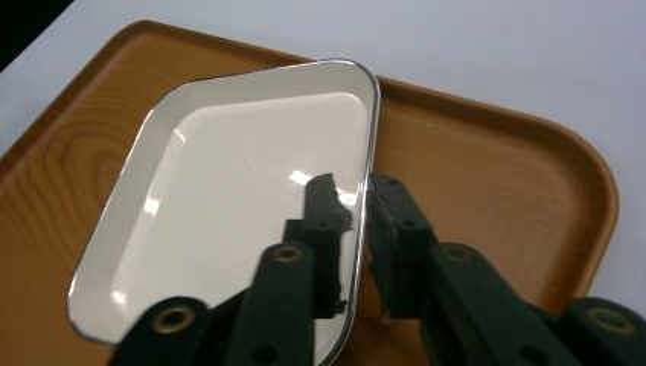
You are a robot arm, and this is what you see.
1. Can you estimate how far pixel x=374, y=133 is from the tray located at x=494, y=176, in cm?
Looks like 5.2cm.
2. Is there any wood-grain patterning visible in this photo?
Yes, there is.
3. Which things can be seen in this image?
The image shows a white tray with a shiny rim, a larger brown tray, a pale surface beneath them, and the dark jaws of a gripper.
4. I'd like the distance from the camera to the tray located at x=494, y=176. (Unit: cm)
It's about 13.5cm away.
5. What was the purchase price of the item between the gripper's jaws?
The price of that item cannot be determined from the photo.
